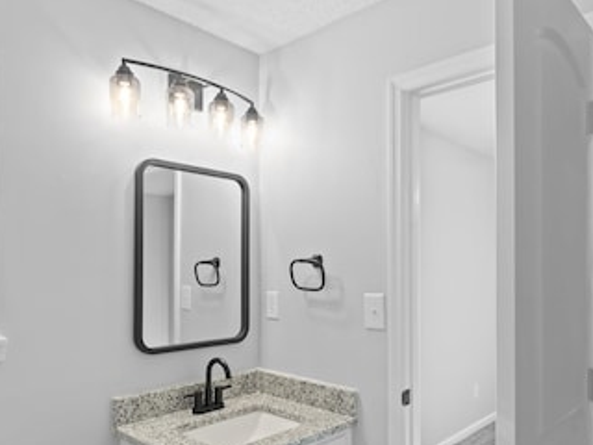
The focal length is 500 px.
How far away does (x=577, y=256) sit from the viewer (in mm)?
1234

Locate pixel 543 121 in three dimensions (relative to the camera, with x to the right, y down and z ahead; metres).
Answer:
(0.52, -0.21, 1.09)

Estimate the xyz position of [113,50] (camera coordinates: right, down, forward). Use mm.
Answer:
(-665, -614, 1860)

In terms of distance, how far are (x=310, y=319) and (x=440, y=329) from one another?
1.93m

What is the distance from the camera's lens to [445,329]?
3771 millimetres

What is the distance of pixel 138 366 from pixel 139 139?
850mm

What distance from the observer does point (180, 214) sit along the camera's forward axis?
6.58 feet

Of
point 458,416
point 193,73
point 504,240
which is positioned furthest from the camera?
point 458,416

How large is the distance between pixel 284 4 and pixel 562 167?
1263 mm

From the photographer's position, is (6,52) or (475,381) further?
(475,381)

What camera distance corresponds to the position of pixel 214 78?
7.18 ft

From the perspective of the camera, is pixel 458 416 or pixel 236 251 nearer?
pixel 236 251

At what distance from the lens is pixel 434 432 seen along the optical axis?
11.6ft

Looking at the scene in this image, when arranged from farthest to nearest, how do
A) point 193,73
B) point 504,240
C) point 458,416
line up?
1. point 458,416
2. point 193,73
3. point 504,240

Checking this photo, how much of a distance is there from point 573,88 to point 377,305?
968 mm

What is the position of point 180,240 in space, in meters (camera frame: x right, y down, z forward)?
(-0.47, 0.08, 2.00)

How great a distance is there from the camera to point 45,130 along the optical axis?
1658mm

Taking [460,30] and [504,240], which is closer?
[504,240]

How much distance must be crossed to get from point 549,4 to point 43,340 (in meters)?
1.68

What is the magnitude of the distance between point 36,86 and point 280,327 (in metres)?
1.32

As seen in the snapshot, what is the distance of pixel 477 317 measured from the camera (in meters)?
4.23

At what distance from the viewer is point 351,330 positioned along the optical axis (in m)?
1.95

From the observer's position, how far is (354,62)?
2039 mm
